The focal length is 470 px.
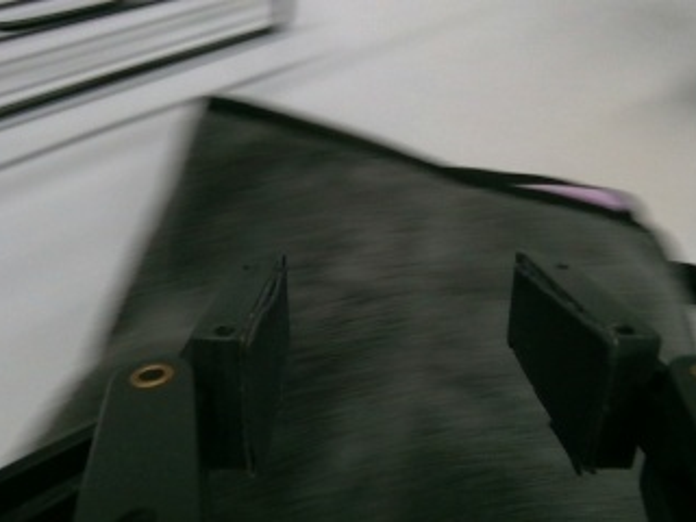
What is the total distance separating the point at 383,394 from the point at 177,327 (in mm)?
72

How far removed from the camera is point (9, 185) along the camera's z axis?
18.3 centimetres

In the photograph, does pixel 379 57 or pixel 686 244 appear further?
pixel 379 57

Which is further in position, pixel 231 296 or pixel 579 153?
pixel 579 153

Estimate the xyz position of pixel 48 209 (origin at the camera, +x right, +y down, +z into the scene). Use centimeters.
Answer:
(-11.5, -2.0, 18.1)

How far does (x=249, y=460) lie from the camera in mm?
73

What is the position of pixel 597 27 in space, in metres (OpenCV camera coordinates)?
(0.156, -0.146, 0.292)

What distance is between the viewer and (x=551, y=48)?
27.5 centimetres

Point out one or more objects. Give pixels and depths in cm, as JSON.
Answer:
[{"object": "dark grey cloth", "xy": [401, 327], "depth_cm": 16.5}]

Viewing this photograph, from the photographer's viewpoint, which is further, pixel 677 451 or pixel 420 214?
pixel 420 214

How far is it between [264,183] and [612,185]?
167 mm

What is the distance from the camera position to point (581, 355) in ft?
0.251

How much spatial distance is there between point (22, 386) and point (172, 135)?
4.47 inches

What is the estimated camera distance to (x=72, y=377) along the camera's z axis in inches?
6.05

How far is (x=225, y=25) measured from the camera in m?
0.244

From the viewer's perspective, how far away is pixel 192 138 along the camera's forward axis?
0.670ft

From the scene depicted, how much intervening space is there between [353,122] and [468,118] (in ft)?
0.196

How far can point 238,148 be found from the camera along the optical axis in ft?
0.661
